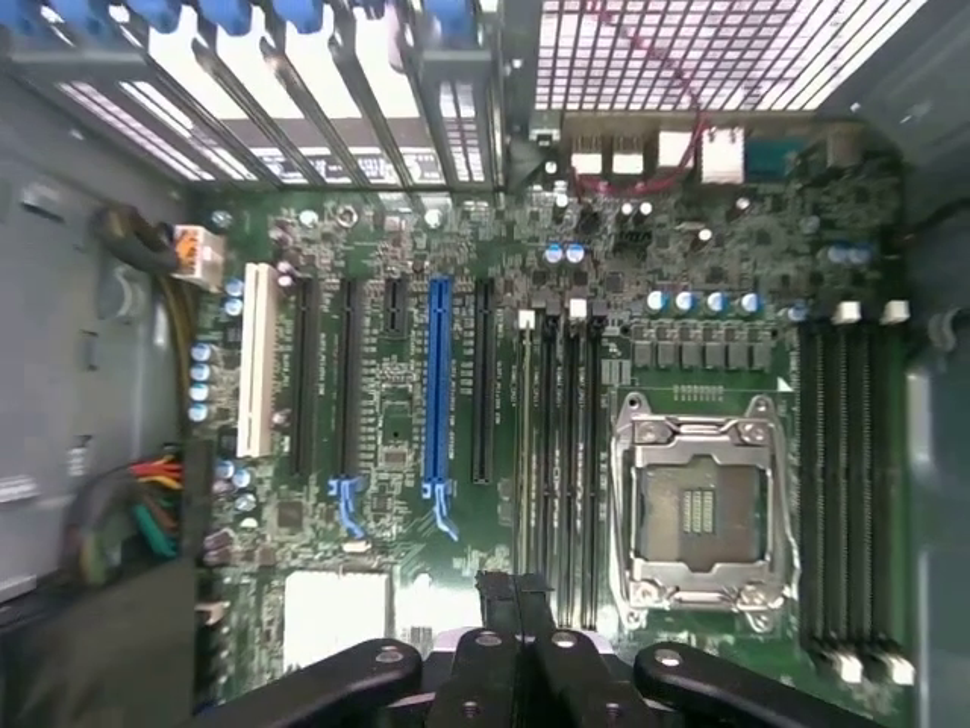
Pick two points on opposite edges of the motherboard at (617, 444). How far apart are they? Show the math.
True span ≈ 30.6 cm
Edges: (219, 451), (903, 440)
Span in the image = √((903 - 219)² + (451 - 440)²) = 684 px
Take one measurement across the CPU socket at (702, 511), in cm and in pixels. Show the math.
True span ≈ 8.4 cm
Edges: (700, 609), (705, 416)
Span in the image = √((705 - 700)² + (609 - 416)²) = 193 px
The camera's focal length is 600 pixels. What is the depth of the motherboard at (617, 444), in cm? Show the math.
Depth = focal length · true span / span in the image = 600 · 30.6 / 684 = 26.8 cm
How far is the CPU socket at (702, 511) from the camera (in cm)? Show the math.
Depth = focal length · true span / span in the image = 600 · 8.4 / 193 = 26.1 cm
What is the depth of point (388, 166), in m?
0.255
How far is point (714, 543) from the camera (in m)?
0.260
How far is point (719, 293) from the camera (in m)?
0.261
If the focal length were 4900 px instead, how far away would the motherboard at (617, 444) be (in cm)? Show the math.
Depth = focal length · true span / span in the image = 4900 · 30.6 / 684 = 219.2 cm
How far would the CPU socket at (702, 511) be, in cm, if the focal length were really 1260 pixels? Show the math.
Depth = focal length · true span / span in the image = 1260 · 8.4 / 193 = 54.8 cm
